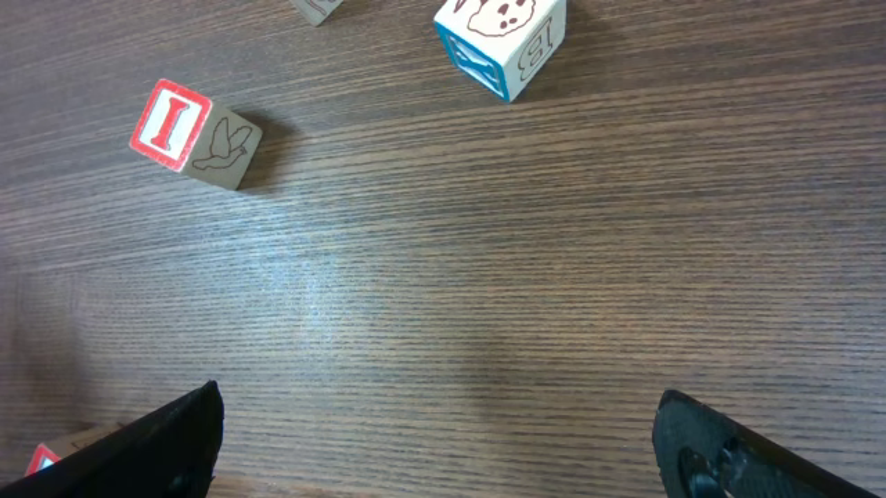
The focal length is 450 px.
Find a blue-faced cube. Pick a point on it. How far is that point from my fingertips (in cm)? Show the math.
Where the fingertips would meet: at (437, 412), depth ≈ 9.5 cm
Blue-faced cube: at (501, 39), depth ≈ 13.7 cm
Forward = object depth - fingertip depth = 13.7 - 9.5 = 4.2 cm
Right of the fingertips ≈ 2.0 cm
Down from the fingertips ≈ -9.9 cm
Straight-line distance = √(forward² + right² + down²) = √(4.2² + 2.0² + (-9.9)²) = 10.9 cm
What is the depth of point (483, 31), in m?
0.138
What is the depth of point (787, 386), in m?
0.134
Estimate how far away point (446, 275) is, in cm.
16.4
